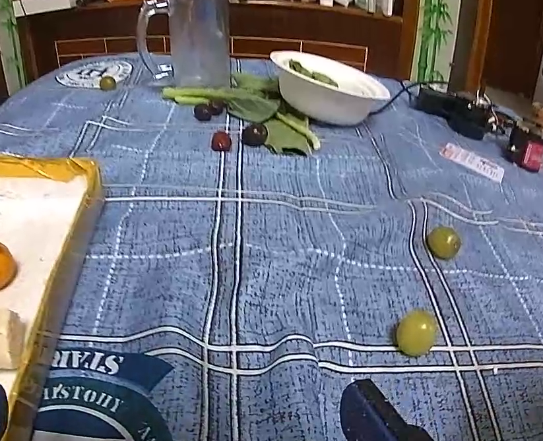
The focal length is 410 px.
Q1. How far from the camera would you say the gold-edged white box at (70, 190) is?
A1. 291 mm.

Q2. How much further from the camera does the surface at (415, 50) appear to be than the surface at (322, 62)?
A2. 697 mm.

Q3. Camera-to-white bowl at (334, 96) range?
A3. 428 mm.

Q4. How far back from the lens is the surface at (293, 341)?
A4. 213 mm.

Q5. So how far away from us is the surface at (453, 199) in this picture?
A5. 367 mm.

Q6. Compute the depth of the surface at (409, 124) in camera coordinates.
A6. 518 mm.

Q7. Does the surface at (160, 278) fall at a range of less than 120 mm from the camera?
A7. No.

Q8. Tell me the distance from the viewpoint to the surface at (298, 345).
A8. 212 mm.

